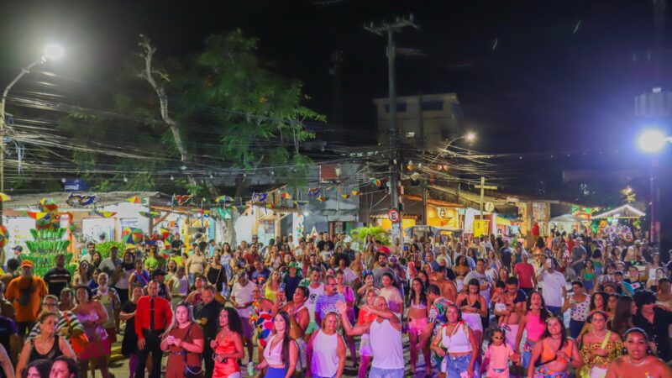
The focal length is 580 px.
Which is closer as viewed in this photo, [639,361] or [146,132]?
[639,361]

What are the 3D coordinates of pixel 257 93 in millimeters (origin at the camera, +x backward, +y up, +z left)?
(-27375, 4509, 3714)

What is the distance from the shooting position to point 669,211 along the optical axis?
22078 millimetres

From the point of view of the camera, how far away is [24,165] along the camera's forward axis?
26375mm

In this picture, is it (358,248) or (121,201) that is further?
(358,248)

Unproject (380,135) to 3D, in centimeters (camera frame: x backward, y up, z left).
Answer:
(-5131, 473, -391)

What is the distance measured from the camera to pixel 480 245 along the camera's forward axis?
20328 millimetres

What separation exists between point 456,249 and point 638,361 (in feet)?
45.1

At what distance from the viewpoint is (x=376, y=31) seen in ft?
81.7

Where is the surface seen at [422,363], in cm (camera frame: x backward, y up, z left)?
(-947, -285, -141)

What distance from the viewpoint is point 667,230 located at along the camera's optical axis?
65.1 ft

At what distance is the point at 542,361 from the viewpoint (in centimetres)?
646

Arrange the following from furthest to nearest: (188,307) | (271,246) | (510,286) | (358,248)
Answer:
1. (358,248)
2. (271,246)
3. (510,286)
4. (188,307)

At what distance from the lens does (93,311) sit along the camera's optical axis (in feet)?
25.5

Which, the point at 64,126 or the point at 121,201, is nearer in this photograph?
the point at 121,201

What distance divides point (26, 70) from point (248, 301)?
868 centimetres

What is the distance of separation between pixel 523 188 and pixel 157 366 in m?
50.6

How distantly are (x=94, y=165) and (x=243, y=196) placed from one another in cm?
729

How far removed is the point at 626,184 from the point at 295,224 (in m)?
36.5

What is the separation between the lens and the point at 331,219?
36.0 metres

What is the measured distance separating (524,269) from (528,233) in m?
31.0

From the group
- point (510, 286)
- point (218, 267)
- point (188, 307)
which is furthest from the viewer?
point (218, 267)

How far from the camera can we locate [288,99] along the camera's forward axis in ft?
92.4
